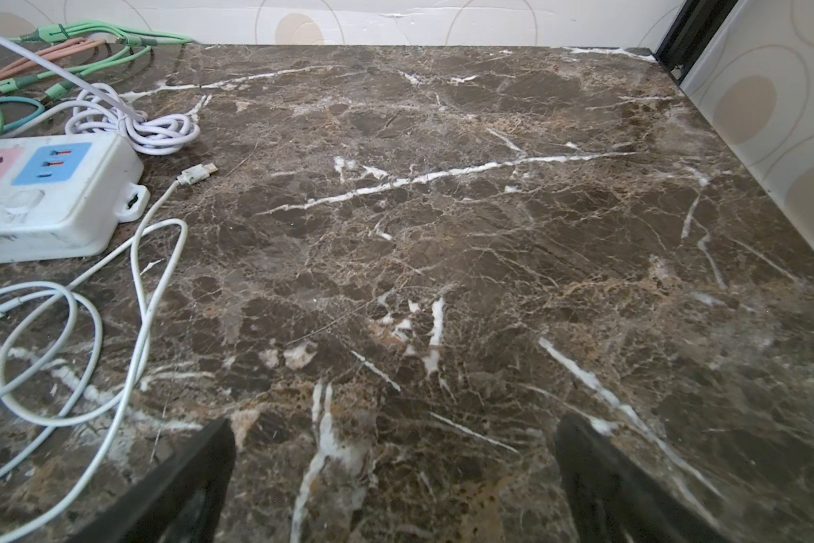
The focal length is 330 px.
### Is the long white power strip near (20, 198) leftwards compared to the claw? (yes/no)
Yes.

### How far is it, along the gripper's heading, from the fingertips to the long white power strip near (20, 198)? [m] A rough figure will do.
Estimated 0.11 meters.

